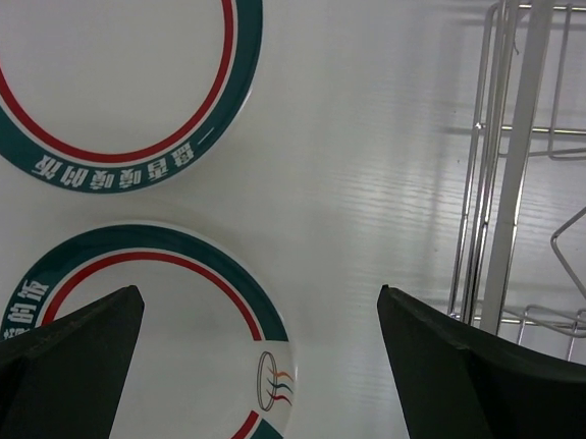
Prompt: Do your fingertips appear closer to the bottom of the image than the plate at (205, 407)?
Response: No.

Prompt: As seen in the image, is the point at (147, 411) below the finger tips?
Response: Yes.

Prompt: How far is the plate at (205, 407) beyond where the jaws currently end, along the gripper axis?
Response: Roughly 0.01 m ahead of the tips.

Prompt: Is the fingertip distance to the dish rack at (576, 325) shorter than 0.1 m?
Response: no

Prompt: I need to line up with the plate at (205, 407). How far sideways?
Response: Roughly 0.04 m left for the plate at (205, 407).

